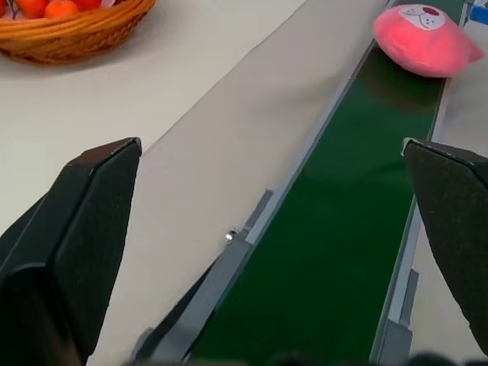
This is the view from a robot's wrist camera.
How wide is the toy, so I know how far to open the claw (cm)? Round it. 6 centimetres
Looking at this picture, how long is the toy (cm)? Round it. 9 centimetres
